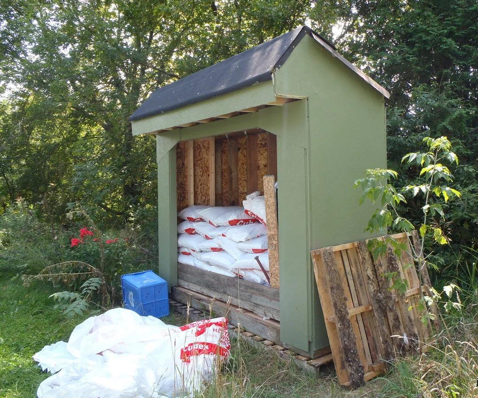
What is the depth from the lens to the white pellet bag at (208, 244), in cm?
480.1
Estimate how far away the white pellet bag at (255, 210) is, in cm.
433.2
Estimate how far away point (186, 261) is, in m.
5.254
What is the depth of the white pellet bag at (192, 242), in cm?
516.4
